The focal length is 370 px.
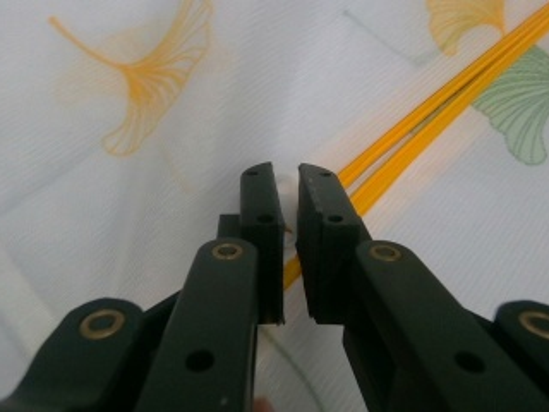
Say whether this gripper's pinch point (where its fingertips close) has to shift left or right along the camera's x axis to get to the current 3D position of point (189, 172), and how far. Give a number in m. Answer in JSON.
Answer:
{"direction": "left", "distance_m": 0.027}

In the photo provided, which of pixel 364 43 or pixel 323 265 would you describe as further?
pixel 364 43

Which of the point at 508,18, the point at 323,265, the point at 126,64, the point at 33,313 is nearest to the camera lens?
the point at 323,265

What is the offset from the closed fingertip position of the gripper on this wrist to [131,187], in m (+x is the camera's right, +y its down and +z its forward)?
(-0.043, -0.001, 0.001)

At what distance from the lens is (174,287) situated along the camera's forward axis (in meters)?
0.105

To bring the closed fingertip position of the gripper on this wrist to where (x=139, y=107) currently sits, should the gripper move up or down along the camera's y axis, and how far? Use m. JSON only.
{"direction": "up", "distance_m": 0.027}

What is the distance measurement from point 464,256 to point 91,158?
11.8cm

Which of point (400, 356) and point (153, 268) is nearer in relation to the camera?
point (400, 356)

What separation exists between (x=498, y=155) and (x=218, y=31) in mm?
103

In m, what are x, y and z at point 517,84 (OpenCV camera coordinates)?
(0.087, -0.043, 0.136)

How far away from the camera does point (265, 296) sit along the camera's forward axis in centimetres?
8.2

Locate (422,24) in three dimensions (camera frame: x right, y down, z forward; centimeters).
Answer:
(5.4, -6.6, 13.7)

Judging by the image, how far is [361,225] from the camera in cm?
8.0

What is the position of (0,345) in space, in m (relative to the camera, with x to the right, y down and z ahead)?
(-0.073, 0.037, 0.096)

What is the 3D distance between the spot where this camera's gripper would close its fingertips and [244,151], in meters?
0.019

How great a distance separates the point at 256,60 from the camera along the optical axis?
125 mm

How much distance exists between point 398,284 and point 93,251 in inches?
3.24

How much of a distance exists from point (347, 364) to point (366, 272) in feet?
0.157

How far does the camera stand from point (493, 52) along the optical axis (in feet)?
0.456

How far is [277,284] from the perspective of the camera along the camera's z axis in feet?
0.268

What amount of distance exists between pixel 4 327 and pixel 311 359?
84 millimetres

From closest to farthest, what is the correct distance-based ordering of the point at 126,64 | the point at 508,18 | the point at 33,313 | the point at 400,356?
the point at 400,356
the point at 33,313
the point at 126,64
the point at 508,18

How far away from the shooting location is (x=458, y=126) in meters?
0.129

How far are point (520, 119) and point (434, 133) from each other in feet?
0.106

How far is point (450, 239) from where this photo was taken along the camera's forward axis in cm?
11.8

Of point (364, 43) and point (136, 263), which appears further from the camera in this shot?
point (364, 43)

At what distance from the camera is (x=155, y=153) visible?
0.113 meters
